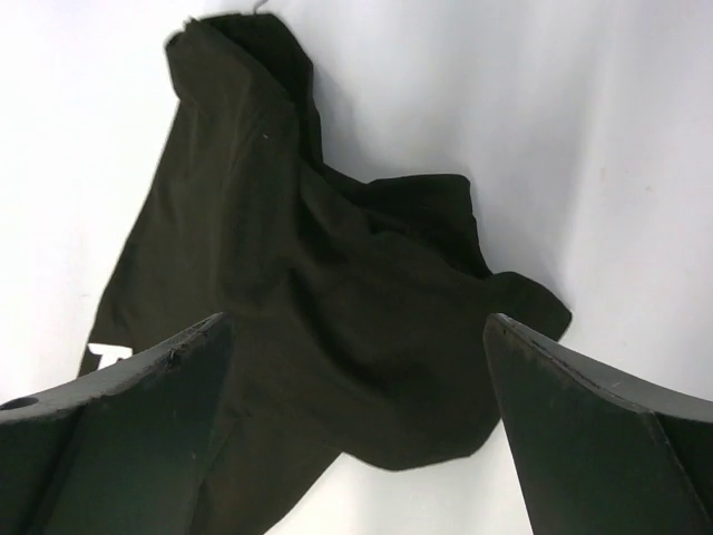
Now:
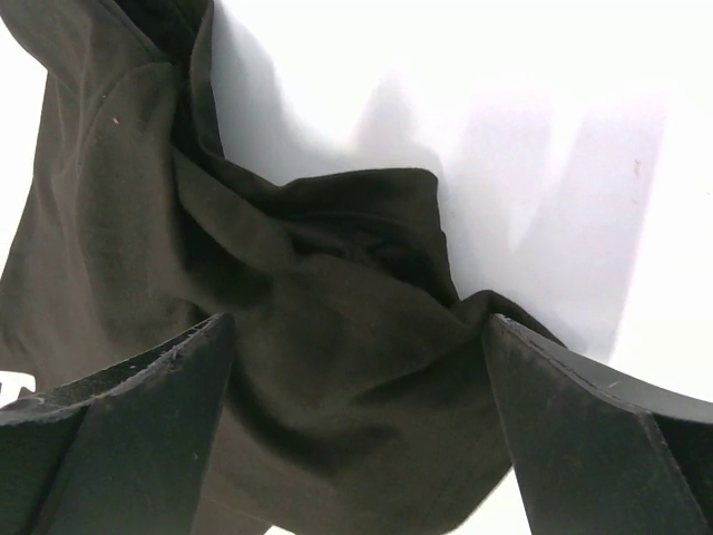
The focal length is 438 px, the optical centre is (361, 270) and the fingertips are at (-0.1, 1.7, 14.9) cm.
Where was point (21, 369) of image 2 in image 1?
[120, 342]
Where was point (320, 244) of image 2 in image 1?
[389, 224]
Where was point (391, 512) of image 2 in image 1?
[434, 431]
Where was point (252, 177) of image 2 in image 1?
[345, 178]
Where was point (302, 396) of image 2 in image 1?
[369, 338]
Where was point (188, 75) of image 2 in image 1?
[306, 108]
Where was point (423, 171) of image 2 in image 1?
[460, 176]
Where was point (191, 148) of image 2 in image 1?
[307, 157]
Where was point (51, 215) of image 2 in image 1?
[167, 214]
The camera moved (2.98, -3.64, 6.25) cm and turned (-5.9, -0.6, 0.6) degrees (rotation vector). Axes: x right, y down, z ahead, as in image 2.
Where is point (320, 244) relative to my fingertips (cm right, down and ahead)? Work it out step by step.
In image 1: (389, 224)
Lens distortion: small
With the camera's turn undone = (389, 224) rotated by (5.9, 0.6, -0.6) degrees = (393, 177)
Shift in x = 393 - 320 = 73 px
Pixels from centre = 393 - 361 = 32 px
Depth = (focal length * move right - pixels from centre * move ahead) / shift = (438 * 2.98 - 32 * 6.25) / 73 = (1305.24 - 200) / 73 = 1105.24 / 73 = 15.1 cm
Right of the camera = (x - centre x) * depth / focal length = (320 - 361) * 15.1 / 438 = -1.4 cm
Down from the camera = (y - centre y) * depth / focal length = (244 - 270) * 15.1 / 438 = -0.9 cm
From the fingertips = (right, down, depth) - fingertips = (-1.4, -0.9, 15.1) - (-0.1, 1.7, 14.9) = (-1.3, -2.6, 0.2) cm
Between the fingers? no
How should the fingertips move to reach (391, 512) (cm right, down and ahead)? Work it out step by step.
In image 1: (434, 431)
Lens distortion: small
With the camera's turn undone = (434, 431) rotated by (5.9, 0.6, -0.6) degrees = (438, 381)
Shift in y = 381 - 512 = -131 px
Pixels from centre = 381 - 270 = 111 px
Depth = (focal length * move down - pixels from centre * move ahead) / shift = (438 * (-3.64) - 111 * 6.25) / (-131) = (-1594.32 - 693.75) / (-131) = -2288.07 / (-131) = 17.5 cm
Right of the camera = (x - centre x) * depth / focal length = (391 - 361) * 17.5 / 438 = 1.2 cm
Down from the camera = (y - centre y) * depth / focal length = (512 - 270) * 17.5 / 438 = 9.7 cm
From the fingertips = (right, down, depth) - fingertips = (1.2, 9.7, 17.5) - (-0.1, 1.7, 14.9) = (1.3, 8.0, 2.6) cm
Between the fingers? no
